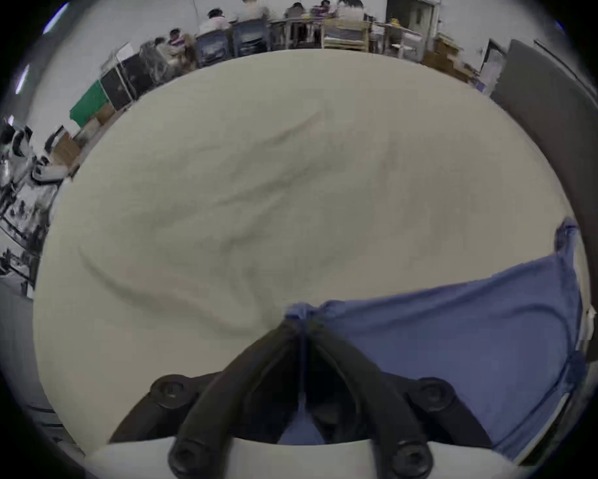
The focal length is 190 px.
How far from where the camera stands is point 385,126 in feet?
0.704

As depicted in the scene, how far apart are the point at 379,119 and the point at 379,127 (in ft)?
0.077

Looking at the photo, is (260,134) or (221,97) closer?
(260,134)

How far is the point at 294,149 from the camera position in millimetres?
199

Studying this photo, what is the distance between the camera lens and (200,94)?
0.349m

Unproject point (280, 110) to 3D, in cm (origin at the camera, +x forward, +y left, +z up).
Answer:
(24.6, 3.0, 20.3)

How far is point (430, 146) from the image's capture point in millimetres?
196

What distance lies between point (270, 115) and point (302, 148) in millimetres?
103

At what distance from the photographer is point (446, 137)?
20.8 centimetres

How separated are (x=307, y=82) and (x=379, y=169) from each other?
293mm

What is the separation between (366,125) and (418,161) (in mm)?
88

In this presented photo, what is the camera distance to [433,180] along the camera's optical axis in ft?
0.561

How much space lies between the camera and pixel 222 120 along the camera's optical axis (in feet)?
0.822

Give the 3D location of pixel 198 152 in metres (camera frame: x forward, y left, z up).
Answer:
(0.216, 0.140, 0.119)

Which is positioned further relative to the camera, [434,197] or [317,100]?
[317,100]

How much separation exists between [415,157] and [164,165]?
347 millimetres

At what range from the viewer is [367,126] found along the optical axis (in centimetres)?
21.4

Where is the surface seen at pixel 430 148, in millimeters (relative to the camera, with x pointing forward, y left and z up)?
(194, -180, 125)

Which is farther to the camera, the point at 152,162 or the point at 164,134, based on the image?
the point at 164,134

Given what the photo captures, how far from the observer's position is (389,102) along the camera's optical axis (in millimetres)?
253

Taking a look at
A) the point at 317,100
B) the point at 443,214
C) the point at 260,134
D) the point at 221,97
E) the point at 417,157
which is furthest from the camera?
the point at 221,97

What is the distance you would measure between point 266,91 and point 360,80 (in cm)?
22.1

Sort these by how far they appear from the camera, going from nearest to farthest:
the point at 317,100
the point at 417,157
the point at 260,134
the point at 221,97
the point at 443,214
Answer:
the point at 443,214, the point at 417,157, the point at 260,134, the point at 317,100, the point at 221,97
